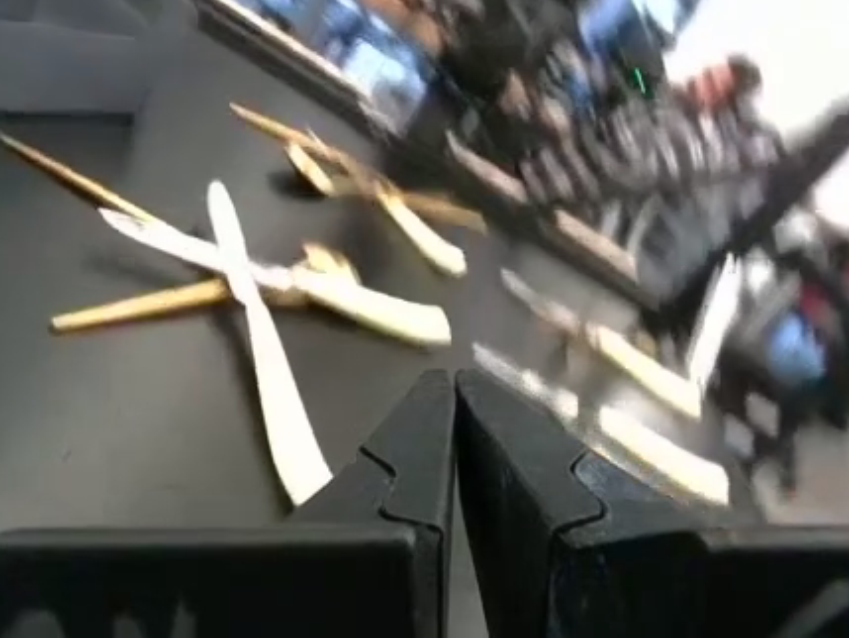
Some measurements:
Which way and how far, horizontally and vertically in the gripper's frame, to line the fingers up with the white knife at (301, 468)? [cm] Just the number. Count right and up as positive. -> [-5.0, -11.0]
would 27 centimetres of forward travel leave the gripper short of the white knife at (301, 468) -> no
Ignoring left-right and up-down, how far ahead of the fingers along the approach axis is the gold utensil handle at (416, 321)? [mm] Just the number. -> 277
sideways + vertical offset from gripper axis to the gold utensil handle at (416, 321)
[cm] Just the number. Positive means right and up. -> [0.3, -10.3]
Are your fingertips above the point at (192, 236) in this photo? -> no
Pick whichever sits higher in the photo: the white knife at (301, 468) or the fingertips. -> the fingertips
